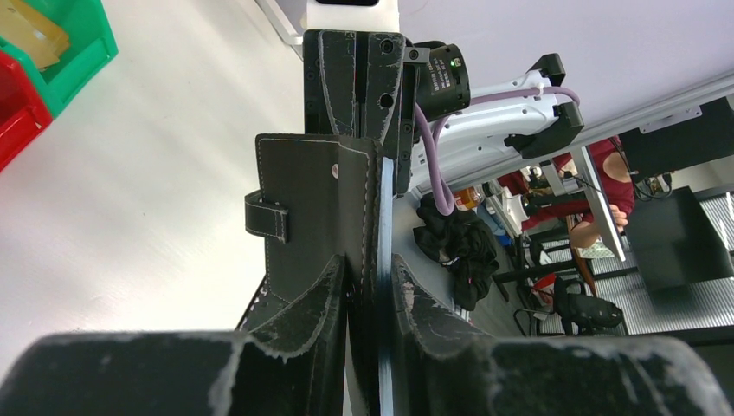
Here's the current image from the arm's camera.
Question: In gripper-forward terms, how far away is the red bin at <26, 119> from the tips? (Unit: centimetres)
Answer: I'd say 20 centimetres.

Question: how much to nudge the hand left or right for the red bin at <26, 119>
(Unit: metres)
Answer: Close to 0.31 metres left.

